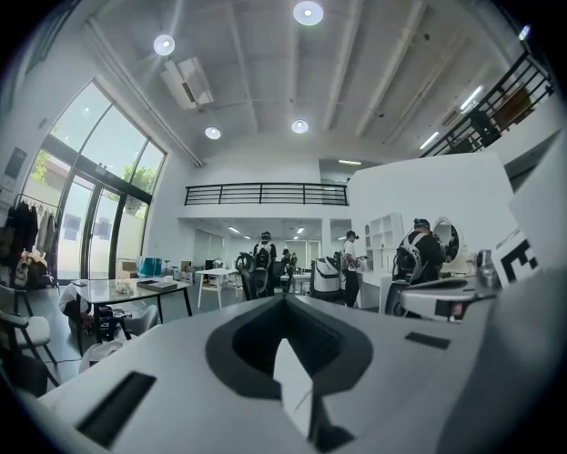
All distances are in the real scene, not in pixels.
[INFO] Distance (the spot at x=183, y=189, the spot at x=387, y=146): 890.9 centimeters
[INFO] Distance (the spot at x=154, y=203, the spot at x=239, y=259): 424.4 centimeters
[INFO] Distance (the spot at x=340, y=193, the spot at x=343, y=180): 221.9 centimeters
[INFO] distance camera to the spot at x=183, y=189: 449.6 centimeters
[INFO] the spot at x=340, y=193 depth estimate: 469.8 centimeters
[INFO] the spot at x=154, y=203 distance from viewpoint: 324.8 centimeters
